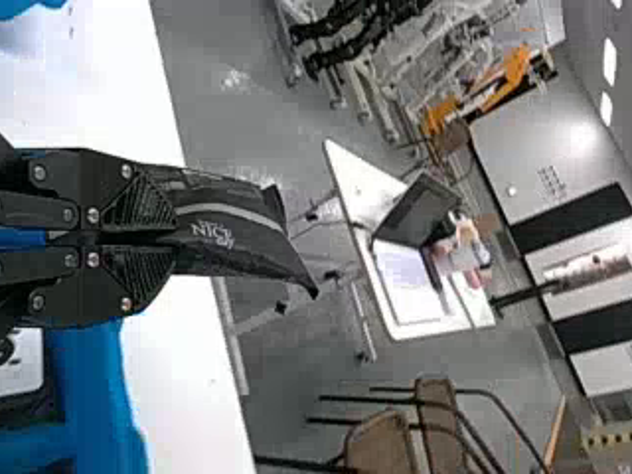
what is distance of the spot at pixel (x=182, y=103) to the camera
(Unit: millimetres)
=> About 1996 millimetres
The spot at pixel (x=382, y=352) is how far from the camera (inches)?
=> About 100.1 inches
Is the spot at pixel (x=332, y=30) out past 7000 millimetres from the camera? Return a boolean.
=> False
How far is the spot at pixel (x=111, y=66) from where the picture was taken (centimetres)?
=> About 55.6 centimetres
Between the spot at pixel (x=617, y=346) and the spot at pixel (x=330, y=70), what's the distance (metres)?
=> About 8.077 metres
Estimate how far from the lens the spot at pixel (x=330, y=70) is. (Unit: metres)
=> About 3.612 metres
